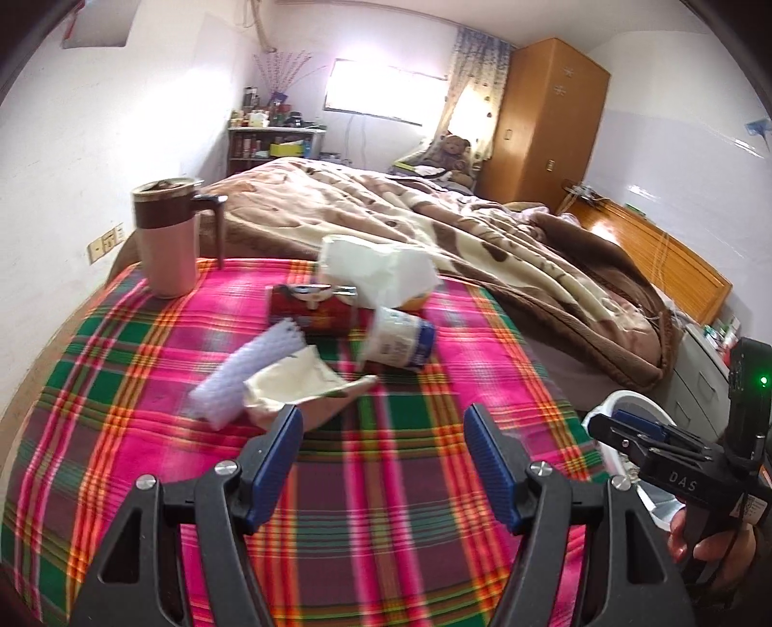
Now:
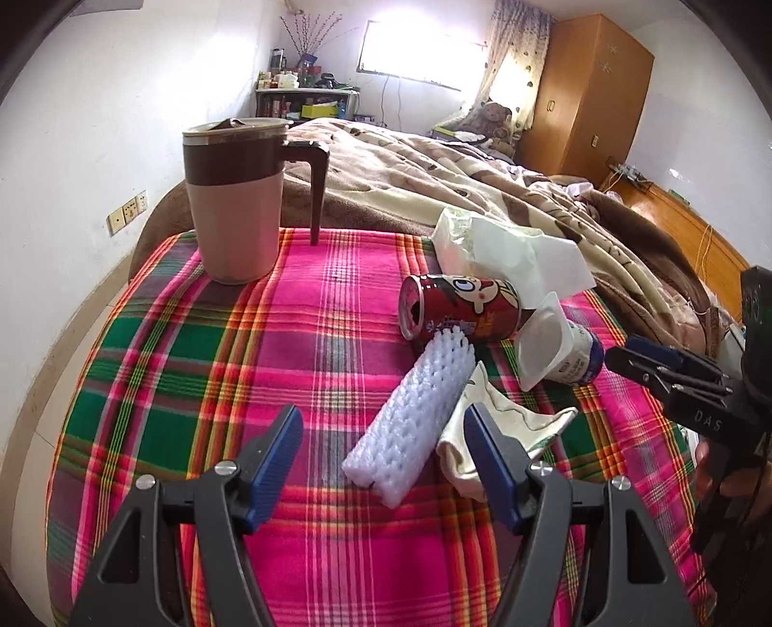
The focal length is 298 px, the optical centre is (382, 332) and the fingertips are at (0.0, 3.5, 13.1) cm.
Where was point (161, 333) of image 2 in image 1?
[114, 326]
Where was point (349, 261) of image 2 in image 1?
[247, 281]
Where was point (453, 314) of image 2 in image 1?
[291, 310]
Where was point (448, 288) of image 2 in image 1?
[287, 292]
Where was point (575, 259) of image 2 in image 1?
[425, 264]
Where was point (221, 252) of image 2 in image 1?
[157, 276]
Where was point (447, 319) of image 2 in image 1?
[286, 314]
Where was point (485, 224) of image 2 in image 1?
[346, 245]
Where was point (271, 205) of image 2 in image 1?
[187, 243]
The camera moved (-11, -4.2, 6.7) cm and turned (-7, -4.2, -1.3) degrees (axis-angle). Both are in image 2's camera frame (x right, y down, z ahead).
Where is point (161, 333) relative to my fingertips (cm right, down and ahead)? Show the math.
In image 1: (114, 326)
Lens distortion: too large to triangulate
Depth by eye: about 17.5 cm
Right of the camera: about -16.2 cm
Down from the camera: about 0.1 cm
Offset = (right, down, depth) - fingertips = (-16.2, 0.1, 17.5) - (0.0, 3.5, 13.1) = (-16.2, -3.4, 4.4) cm
Between the fingers? no
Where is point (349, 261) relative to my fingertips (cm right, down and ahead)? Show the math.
In image 1: (247, 281)
Lens distortion: too large to triangulate
Depth by eye: about 27.6 cm
Right of the camera = (x - centre x) * depth / focal length = (349 - 382) * 27.6 / 298 = -3.1 cm
Down from the camera = (y - centre y) * depth / focal length = (261 - 332) * 27.6 / 298 = -6.6 cm
Offset = (right, down, depth) - fingertips = (-3.1, -6.6, 27.6) - (0.0, 3.5, 13.1) = (-3.1, -10.1, 14.5) cm
Between the fingers? no
